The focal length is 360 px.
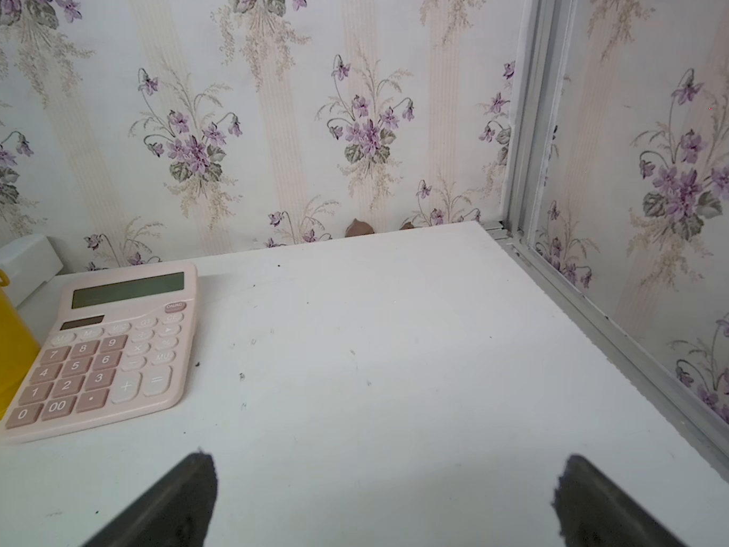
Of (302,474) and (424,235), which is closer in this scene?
(302,474)

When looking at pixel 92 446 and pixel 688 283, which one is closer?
pixel 92 446

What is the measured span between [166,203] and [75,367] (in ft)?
0.791

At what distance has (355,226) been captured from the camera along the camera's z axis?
1.725 ft

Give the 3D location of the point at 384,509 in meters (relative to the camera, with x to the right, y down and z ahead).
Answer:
(0.012, 0.126, 0.207)

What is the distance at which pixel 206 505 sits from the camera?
0.093 meters

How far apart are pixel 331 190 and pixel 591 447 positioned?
397 mm

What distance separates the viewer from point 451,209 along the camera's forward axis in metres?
0.540

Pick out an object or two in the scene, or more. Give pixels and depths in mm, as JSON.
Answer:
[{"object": "calculator", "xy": [113, 350], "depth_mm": 306}]

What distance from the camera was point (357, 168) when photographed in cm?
49.3

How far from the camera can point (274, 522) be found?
20.6 centimetres

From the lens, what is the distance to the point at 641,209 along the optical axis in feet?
1.160

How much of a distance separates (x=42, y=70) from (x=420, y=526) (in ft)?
1.788

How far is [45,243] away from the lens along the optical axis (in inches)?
17.77

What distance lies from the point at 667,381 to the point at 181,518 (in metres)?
0.377

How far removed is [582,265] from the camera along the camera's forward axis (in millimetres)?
443

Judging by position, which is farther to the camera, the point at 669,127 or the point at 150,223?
the point at 150,223

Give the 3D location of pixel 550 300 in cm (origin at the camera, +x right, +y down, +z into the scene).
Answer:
(18.7, 2.5, 35.1)
